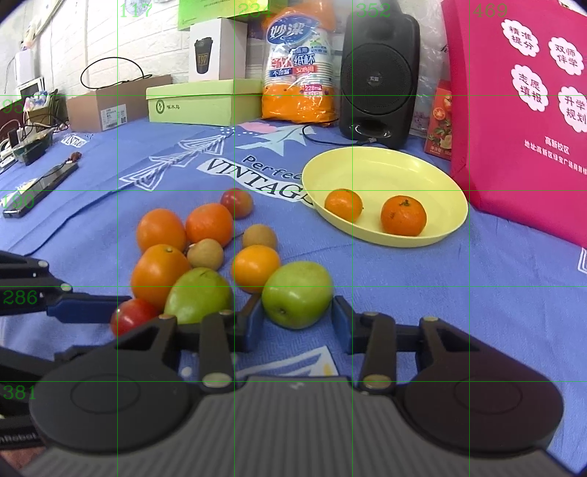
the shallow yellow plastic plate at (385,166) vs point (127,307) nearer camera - Point (127,307).
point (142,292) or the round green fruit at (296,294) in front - The round green fruit at (296,294).
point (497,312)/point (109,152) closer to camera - Point (497,312).
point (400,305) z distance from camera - 174 mm.
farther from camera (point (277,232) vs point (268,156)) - Point (268,156).
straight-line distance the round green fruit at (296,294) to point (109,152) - 493 mm.
